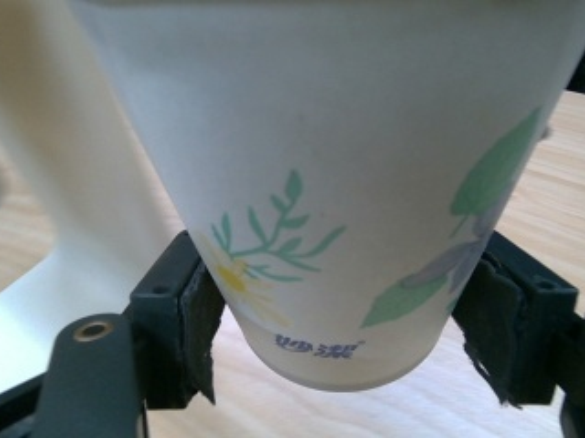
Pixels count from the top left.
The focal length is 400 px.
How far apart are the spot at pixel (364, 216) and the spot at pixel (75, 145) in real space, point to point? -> Approximately 123 millimeters
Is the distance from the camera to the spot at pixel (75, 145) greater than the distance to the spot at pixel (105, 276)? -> Nope
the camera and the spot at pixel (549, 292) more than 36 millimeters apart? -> Yep
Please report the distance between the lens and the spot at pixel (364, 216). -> Approximately 47 millimeters
